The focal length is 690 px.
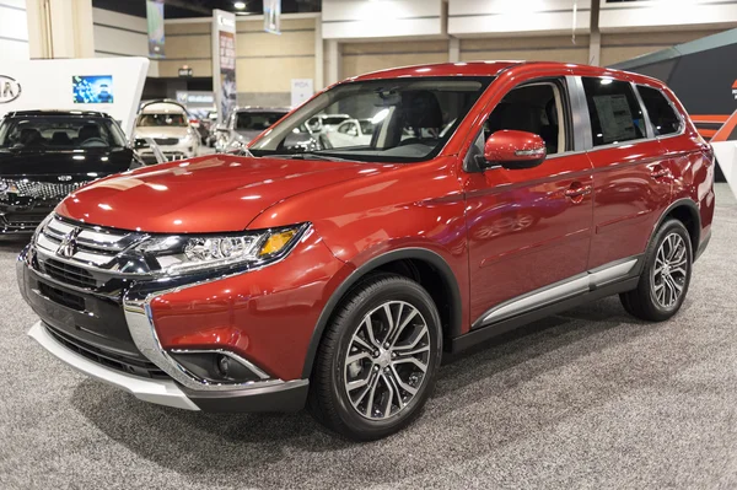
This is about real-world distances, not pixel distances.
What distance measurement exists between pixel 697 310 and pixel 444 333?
263 centimetres

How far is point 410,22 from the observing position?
77.5 ft

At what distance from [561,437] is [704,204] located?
254 cm

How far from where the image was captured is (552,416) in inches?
125

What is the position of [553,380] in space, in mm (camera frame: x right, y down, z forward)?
(968, 707, 3625)

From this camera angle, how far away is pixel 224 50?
19344 mm

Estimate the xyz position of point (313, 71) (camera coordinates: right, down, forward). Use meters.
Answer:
(-2.26, -7.16, 28.62)

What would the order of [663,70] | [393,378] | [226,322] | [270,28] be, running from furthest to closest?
[270,28]
[663,70]
[393,378]
[226,322]

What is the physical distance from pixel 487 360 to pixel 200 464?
5.82 ft

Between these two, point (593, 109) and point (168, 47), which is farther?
point (168, 47)

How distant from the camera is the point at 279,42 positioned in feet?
96.2

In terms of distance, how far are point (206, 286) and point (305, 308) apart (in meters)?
0.36

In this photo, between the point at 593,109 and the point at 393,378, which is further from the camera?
the point at 593,109

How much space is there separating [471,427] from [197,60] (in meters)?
32.5

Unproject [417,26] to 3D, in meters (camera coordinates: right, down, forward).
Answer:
(1.65, -7.45, 23.61)

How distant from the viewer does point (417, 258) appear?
2879mm

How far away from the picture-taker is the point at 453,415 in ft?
10.5

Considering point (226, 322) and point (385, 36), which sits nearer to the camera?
point (226, 322)

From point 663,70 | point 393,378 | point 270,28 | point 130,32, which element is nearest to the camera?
point 393,378

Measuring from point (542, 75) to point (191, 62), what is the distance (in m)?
31.7

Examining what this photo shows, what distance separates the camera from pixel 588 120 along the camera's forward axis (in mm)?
3779

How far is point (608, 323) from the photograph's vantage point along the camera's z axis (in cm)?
461

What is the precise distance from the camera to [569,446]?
2881mm
